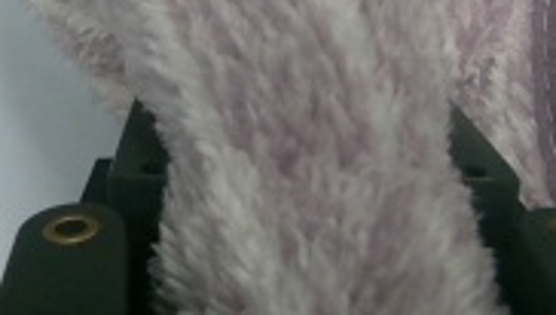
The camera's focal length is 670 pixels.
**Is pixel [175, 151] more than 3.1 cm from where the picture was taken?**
yep

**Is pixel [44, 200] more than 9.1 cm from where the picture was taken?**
yep

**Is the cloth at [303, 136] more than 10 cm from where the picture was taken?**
nope

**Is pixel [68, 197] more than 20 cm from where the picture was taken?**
nope

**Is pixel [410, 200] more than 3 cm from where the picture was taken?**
yep

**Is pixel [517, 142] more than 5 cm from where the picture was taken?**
yep

